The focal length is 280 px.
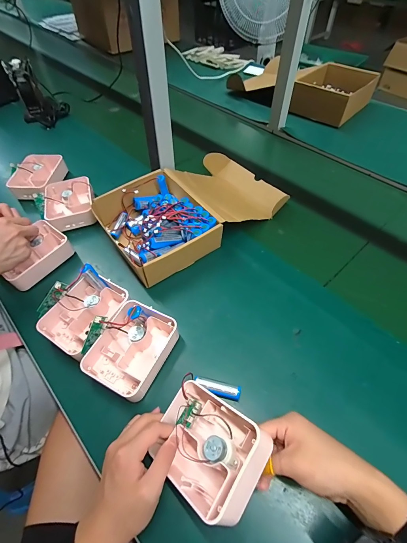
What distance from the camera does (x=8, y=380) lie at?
57.0 centimetres

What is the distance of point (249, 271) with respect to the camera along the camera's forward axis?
0.531 metres

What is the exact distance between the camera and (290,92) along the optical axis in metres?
0.797

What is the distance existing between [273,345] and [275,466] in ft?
0.582

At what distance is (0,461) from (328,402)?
0.638 meters

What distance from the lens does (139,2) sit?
0.419 metres

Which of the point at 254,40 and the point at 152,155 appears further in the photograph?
the point at 254,40

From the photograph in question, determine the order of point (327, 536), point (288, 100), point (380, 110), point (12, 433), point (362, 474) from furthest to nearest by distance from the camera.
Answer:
point (380, 110) > point (288, 100) > point (12, 433) > point (327, 536) > point (362, 474)

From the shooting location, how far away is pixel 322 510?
334 mm

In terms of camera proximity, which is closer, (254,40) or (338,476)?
(338,476)

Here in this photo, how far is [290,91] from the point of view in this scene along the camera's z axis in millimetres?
796

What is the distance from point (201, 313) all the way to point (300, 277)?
0.638 feet

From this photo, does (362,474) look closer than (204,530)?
Yes

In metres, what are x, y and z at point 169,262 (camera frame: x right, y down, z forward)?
(-0.061, -0.016, 0.504)

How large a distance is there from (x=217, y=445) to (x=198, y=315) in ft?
0.706

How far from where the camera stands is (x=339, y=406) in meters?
0.396

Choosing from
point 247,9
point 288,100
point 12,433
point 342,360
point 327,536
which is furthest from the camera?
point 247,9

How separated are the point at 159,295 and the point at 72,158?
0.682 metres

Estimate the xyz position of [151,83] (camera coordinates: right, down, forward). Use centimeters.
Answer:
(-9.2, -33.2, 50.3)

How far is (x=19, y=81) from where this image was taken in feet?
2.783

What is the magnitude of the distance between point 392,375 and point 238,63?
4.293 feet

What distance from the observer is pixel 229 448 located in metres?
0.315

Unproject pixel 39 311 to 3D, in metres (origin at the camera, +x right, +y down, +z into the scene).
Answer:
(-0.267, 0.065, 0.463)
